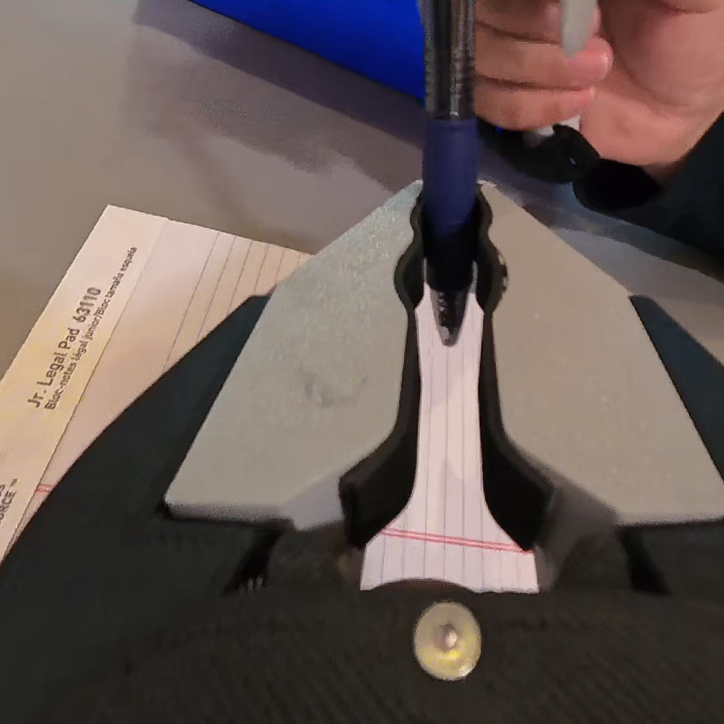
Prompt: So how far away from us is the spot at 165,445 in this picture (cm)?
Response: 7.9 centimetres

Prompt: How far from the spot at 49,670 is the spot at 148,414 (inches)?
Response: 1.1 inches

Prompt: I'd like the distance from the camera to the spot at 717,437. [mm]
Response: 70 millimetres

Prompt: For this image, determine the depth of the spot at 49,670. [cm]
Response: 6.3 centimetres

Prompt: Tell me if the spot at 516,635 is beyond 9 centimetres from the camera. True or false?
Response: False

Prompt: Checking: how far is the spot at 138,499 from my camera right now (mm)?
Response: 74 millimetres

